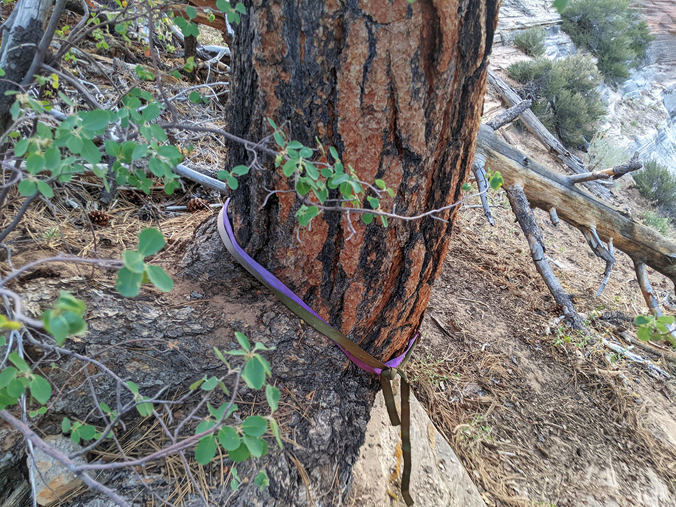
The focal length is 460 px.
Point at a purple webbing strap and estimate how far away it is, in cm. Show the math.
Position in the image: (295, 297)
Edges: (220, 213), (396, 366)
Size in pixels = √((396 − 220)² + (366 − 213)²) = 233 px
Real size ≈ 42.4 cm
Distance from the camera = focal length × real size / size in pixels = 460 × 42.4 / 233 = 83.7 cm
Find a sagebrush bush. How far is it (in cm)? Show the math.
Position in the image: (563, 95)
Edges: (531, 61), (595, 130)
Size in pixels = √((595 − 531)² + (130 − 61)²) = 94 px
Real size ≈ 81.3 cm
Distance from the camera = focal length × real size / size in pixels = 460 × 81.3 / 94 = 397.9 cm
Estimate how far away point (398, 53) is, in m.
0.683
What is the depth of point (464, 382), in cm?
135.0
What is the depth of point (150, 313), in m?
0.803
